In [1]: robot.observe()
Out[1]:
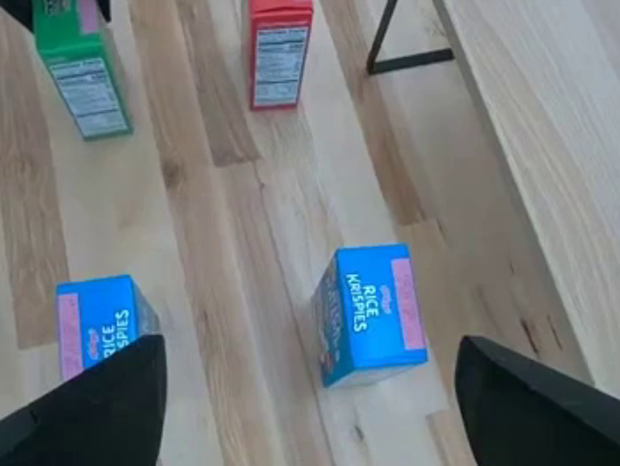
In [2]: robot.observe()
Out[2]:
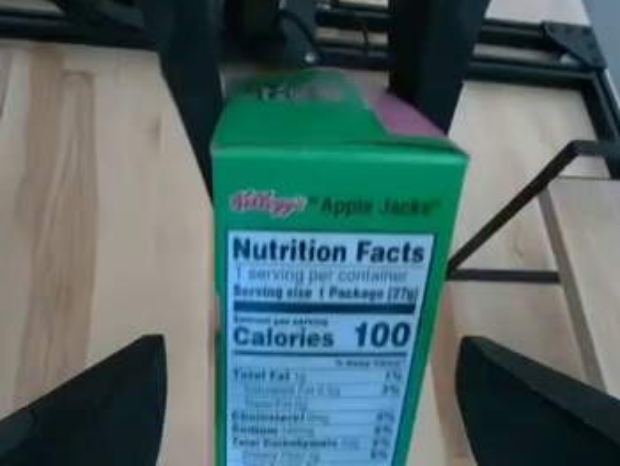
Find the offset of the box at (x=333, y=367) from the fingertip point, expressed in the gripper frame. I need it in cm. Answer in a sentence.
Move the gripper 0.3 centimetres right, 0.3 centimetres down and 0.3 centimetres forward.
